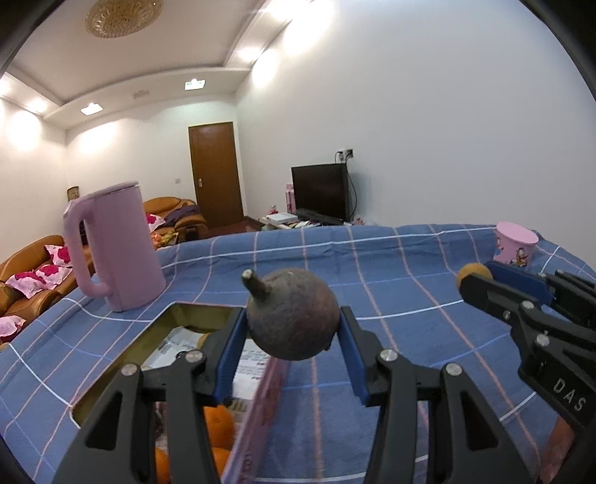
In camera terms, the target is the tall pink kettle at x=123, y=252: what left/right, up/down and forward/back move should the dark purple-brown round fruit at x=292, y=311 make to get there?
28.2 cm to the left; 2.7 cm up; 20.9 cm forward

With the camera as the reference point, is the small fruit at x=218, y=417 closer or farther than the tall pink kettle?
Closer

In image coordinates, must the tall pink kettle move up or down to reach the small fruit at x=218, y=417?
Down

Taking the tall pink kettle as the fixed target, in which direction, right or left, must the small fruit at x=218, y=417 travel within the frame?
Left

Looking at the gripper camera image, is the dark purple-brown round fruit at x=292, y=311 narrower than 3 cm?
No

